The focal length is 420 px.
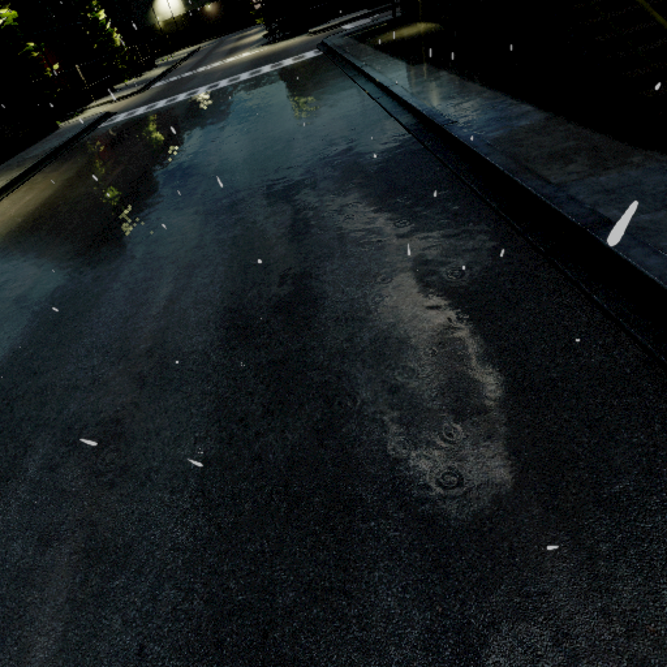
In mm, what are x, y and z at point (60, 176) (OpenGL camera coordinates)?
(-11216, 6441, -16442)

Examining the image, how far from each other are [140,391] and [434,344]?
139 inches

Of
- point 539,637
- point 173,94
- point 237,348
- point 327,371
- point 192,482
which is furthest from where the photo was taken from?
point 173,94

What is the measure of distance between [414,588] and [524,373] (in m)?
2.16

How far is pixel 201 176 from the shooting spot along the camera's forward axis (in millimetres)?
11462

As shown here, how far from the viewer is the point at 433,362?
4331 millimetres

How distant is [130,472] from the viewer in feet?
13.3

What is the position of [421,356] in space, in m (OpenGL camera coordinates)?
(0.91, -0.24, -4.43)

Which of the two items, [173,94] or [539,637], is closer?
[539,637]

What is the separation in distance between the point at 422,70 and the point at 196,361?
41.5 feet

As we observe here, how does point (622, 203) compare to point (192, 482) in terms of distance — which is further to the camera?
point (622, 203)

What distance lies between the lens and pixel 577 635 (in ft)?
8.15

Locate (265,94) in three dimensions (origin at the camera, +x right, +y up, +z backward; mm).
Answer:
(-3145, 10853, -18983)

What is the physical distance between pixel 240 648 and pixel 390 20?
105 ft

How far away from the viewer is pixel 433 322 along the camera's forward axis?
4798mm

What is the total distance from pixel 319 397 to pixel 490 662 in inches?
96.3

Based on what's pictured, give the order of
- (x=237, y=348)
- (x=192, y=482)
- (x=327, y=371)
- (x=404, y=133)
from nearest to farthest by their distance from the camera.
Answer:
(x=192, y=482) → (x=327, y=371) → (x=237, y=348) → (x=404, y=133)

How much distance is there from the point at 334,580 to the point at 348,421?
1.39 m

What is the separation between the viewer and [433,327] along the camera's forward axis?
473 cm

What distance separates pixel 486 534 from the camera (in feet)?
9.80

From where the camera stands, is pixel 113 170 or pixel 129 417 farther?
pixel 113 170

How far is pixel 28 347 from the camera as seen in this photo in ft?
21.1

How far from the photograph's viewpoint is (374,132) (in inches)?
421
